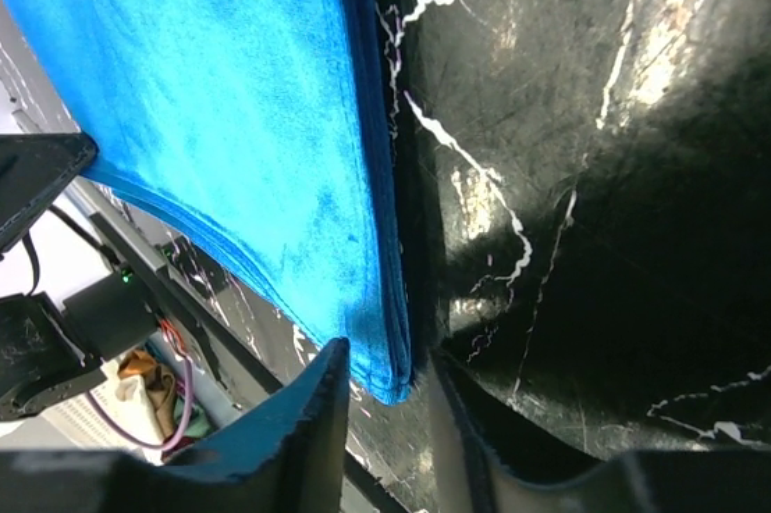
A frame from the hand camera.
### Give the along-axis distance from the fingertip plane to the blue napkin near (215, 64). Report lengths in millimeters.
Approx. 57 mm

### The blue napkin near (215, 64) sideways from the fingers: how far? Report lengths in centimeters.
Left by 4.5 cm

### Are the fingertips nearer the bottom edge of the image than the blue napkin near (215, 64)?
Yes

